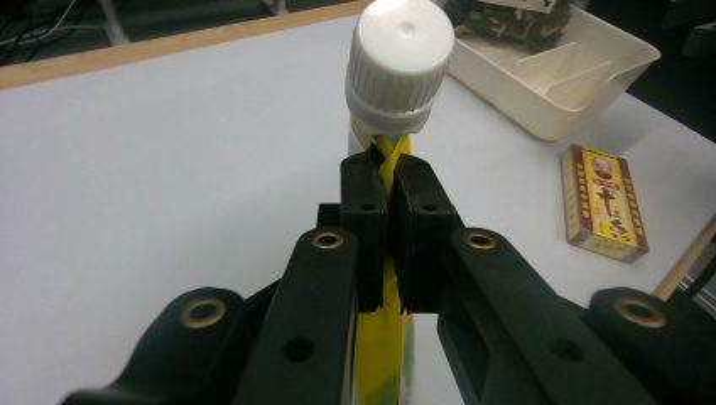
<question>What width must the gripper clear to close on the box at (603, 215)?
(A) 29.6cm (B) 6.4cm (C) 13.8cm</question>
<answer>B</answer>
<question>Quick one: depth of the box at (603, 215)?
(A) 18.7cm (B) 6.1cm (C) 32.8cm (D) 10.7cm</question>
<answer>C</answer>
